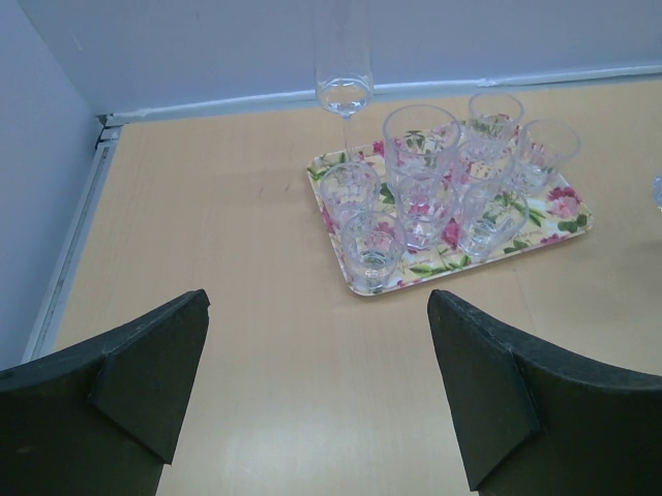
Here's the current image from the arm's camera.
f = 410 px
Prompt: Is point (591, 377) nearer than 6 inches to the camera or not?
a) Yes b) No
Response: a) Yes

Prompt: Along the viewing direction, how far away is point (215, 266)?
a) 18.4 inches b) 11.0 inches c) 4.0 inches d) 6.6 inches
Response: a) 18.4 inches

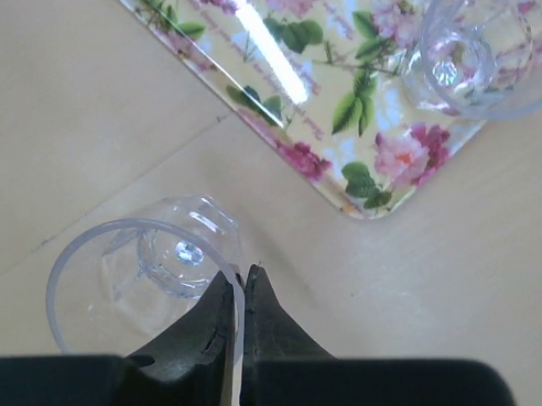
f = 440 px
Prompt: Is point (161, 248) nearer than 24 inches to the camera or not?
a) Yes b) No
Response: a) Yes

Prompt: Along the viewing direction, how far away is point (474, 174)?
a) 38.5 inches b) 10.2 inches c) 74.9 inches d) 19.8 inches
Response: b) 10.2 inches

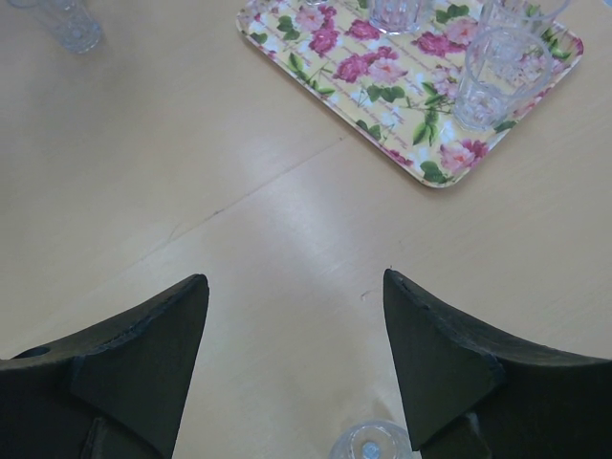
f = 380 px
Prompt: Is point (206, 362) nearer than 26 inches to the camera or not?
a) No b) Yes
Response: b) Yes

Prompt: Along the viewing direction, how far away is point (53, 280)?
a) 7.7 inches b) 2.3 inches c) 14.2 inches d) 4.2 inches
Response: c) 14.2 inches

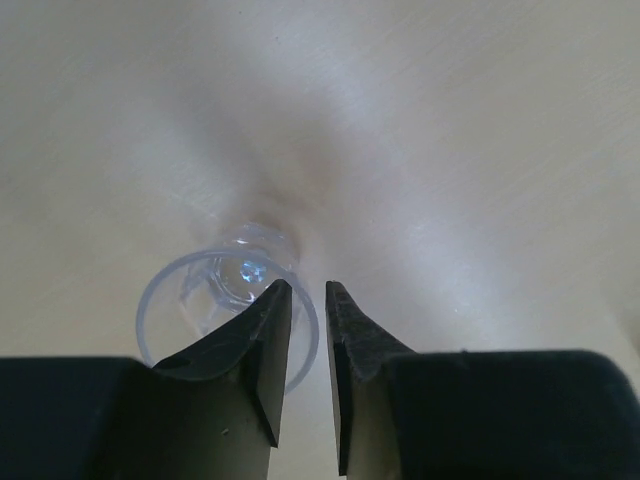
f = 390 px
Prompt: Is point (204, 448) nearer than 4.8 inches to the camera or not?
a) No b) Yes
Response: b) Yes

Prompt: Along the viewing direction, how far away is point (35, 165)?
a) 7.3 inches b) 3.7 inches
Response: a) 7.3 inches

